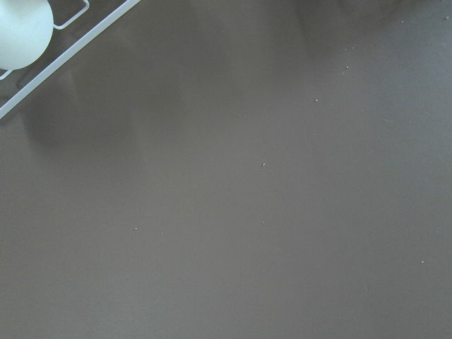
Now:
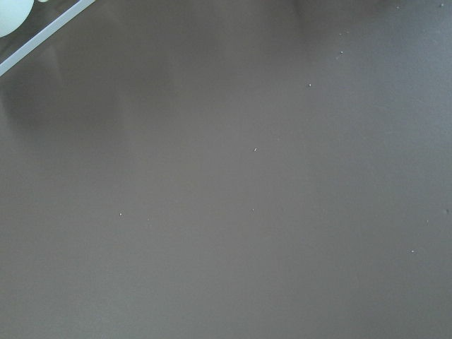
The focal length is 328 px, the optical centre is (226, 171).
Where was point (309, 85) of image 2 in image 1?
[316, 100]
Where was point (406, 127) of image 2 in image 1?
[413, 139]
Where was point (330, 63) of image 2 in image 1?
[335, 79]
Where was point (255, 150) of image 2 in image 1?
[264, 164]
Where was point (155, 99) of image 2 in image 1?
[166, 117]
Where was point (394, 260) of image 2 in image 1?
[404, 270]
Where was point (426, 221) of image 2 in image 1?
[436, 232]
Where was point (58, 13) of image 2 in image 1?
[75, 38]
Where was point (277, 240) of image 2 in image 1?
[287, 252]
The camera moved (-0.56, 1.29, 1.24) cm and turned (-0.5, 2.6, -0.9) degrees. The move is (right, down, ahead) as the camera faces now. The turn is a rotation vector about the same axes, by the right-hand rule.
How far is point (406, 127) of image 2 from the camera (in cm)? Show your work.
Match in image 1: (413, 139)
Lens distortion: small
With the camera's turn undone = (413, 139) rotated by (0.5, -2.6, 0.9) degrees = (394, 140)
Disparity in y = 140 - 127 = 13 px
Pixels from centre = 140 - 171 = -31 px
Depth = (focal length * move down - pixels from centre * move ahead) / disparity = (328 * 1.29 - (-31) * 1.24) / 13 = (423.12 - (-38.44)) / 13 = 461.56 / 13 = 35.5 cm
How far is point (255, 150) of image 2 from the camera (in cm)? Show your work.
Match in image 1: (264, 164)
Lens distortion: small
With the camera's turn undone = (264, 164) rotated by (0.5, -2.6, 0.9) degrees = (249, 162)
Disparity in y = 162 - 150 = 12 px
Pixels from centre = 162 - 171 = -9 px
Depth = (focal length * move down - pixels from centre * move ahead) / disparity = (328 * 1.29 - (-9) * 1.24) / 12 = (423.12 - (-11.16)) / 12 = 434.28 / 12 = 36.2 cm
